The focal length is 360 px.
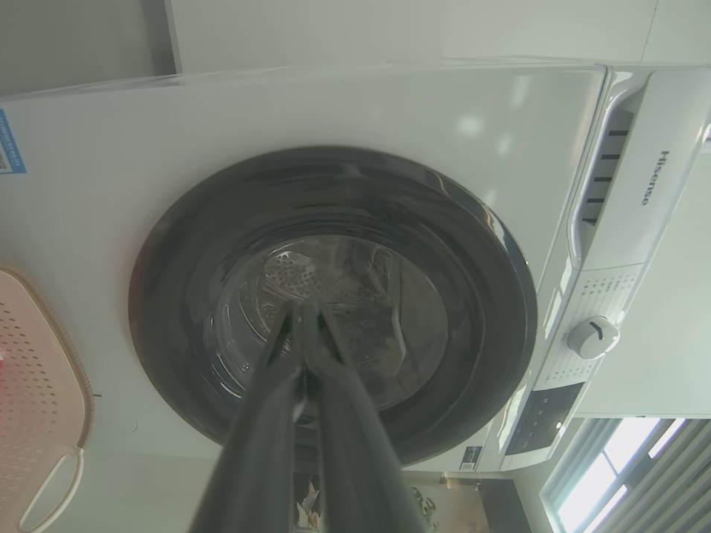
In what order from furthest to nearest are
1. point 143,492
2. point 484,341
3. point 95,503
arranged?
1. point 143,492
2. point 95,503
3. point 484,341

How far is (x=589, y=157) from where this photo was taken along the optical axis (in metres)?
0.379

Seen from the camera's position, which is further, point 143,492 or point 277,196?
point 143,492

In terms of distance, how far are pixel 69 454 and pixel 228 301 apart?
296mm

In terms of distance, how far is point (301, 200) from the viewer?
35.5 centimetres

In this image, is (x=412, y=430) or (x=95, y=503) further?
(x=95, y=503)

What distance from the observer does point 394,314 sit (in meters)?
0.486

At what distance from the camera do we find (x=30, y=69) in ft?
1.704

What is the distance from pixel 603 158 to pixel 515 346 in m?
0.211

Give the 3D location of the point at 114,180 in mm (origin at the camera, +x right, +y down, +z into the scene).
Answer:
(-259, -94, 364)

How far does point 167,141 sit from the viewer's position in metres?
0.346

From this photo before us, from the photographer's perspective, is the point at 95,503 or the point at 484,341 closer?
the point at 484,341

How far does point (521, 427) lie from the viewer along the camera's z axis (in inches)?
22.55

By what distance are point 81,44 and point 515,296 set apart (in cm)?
86.7

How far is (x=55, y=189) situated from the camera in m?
0.369

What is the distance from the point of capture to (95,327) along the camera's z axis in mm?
467

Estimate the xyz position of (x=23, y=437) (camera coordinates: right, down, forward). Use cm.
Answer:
(-45.2, 23.5, 42.0)

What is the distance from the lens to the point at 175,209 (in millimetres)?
352

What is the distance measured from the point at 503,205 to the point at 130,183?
391 millimetres

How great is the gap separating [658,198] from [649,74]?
5.22 inches

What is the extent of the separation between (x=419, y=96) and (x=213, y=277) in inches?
11.18

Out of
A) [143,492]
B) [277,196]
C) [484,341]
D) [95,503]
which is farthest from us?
[143,492]

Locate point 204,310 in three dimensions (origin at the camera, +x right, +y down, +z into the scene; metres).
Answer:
(-0.185, 0.054, 0.428)
